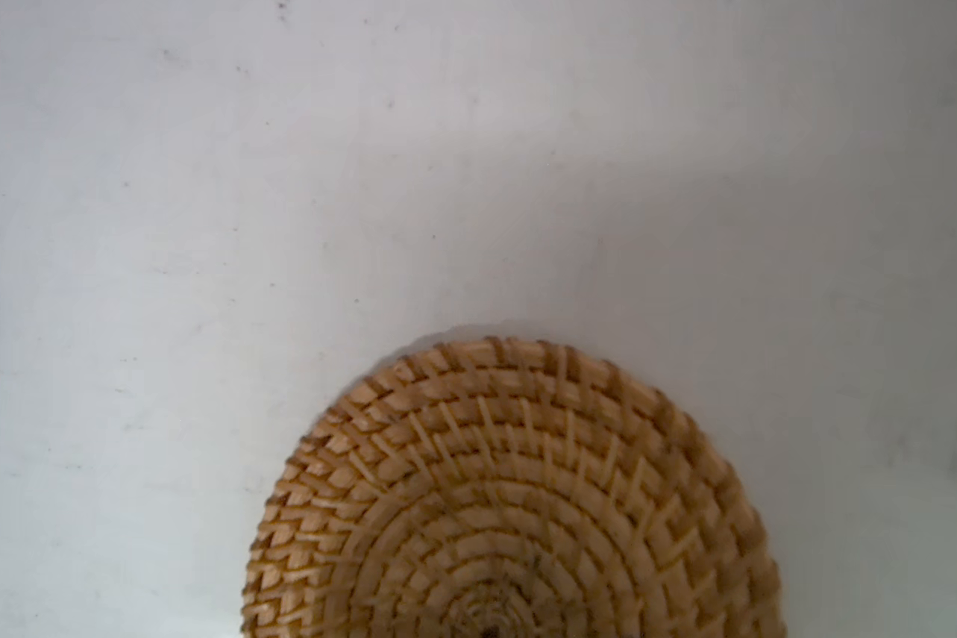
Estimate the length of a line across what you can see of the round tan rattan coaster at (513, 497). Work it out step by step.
Physical span ≈ 10.7 cm
Opposite edges: (244, 585), (781, 585)
Apparent span = 781 − 244 = 537 px
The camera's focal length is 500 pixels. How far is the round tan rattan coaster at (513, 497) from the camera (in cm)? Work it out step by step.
Distance = focal length × physical span / apparent span = 500 × 10.7 / 537 = 10.0 cm
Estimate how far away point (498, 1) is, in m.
0.098
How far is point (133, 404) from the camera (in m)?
0.111
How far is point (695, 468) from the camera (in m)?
0.094
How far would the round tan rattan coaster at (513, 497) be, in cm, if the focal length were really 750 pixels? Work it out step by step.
Distance = focal length × physical span / apparent span = 750 × 10.7 / 537 = 14.9 cm
